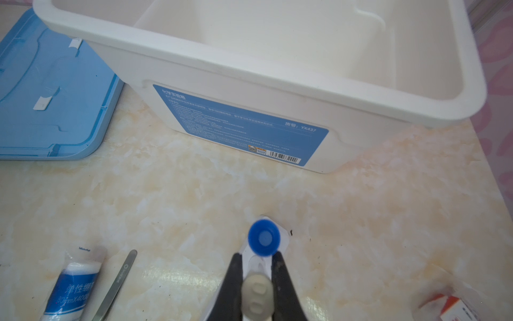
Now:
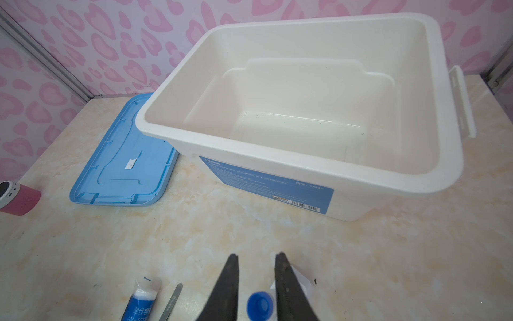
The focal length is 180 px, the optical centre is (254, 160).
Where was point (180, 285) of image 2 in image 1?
[134, 251]
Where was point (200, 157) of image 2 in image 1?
[156, 87]
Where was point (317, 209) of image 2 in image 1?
[297, 159]
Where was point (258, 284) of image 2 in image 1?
[231, 241]
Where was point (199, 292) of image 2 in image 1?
[160, 256]
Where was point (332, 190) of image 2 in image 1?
[326, 132]
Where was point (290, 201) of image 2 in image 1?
[268, 152]
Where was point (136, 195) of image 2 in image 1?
[57, 146]
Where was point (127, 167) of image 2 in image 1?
[36, 107]
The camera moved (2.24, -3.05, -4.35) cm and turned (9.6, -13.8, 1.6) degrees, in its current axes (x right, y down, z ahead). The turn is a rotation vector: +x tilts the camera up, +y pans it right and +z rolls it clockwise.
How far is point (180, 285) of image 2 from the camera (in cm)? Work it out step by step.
Match in image 1: (134, 251)
Lens distortion: small, but non-square pixels can throw off triangulation
Depth ≈ 28.0 cm
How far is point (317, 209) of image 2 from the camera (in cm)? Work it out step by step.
Match in image 1: (297, 159)
Lens distortion: small
Corrected for the turn = (297, 159) rotated by (-9.6, 13.8, -1.6) degrees = (348, 189)
Shift in x = 348 − 317 = 31 px
Pixels from centre = 348 − 254 = 94 px
Depth = (focal length × move right − pixels from centre × move ahead) ÷ shift = (180 × 2.24 − 94 × (-4.35)) ÷ 31 = (403.2 − (-408.9)) ÷ 31 = 812.1 ÷ 31 = 26.2 cm
